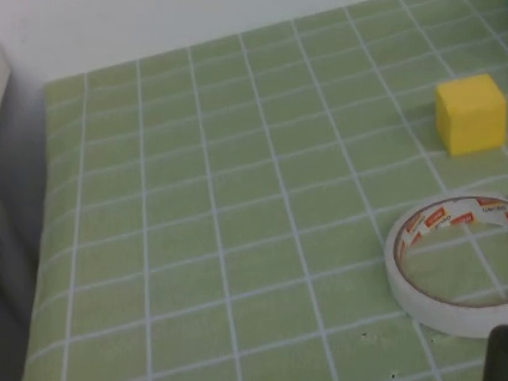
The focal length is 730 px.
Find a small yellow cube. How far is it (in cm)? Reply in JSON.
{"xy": [471, 107], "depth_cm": 48.8}
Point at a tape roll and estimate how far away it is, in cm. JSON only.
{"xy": [442, 212], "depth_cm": 45.4}
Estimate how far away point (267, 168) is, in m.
0.545
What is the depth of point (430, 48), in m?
0.629
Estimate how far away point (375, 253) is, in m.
0.454
